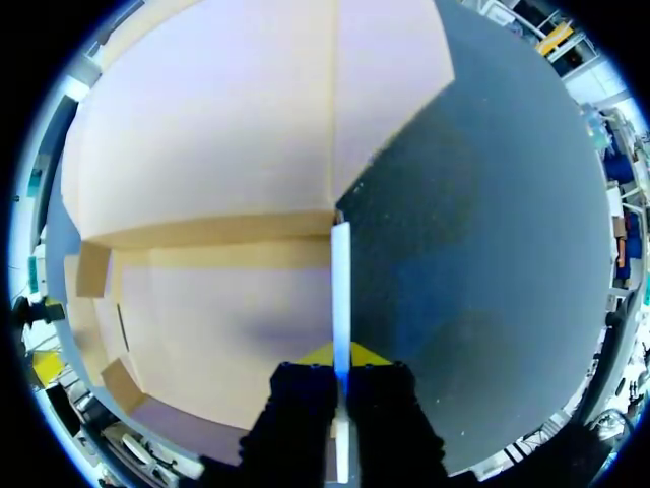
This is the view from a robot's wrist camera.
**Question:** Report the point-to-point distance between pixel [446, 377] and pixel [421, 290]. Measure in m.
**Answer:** 0.06 m.

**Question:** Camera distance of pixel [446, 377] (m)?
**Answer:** 0.11 m.

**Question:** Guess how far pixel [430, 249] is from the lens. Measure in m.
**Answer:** 0.11 m.

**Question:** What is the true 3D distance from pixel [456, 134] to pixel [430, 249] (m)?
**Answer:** 0.08 m.

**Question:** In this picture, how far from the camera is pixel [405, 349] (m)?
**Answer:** 0.11 m.

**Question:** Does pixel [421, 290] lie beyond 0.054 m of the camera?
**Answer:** Yes.

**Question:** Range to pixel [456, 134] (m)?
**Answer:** 0.10 m.

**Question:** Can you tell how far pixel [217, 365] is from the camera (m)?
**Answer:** 0.11 m.

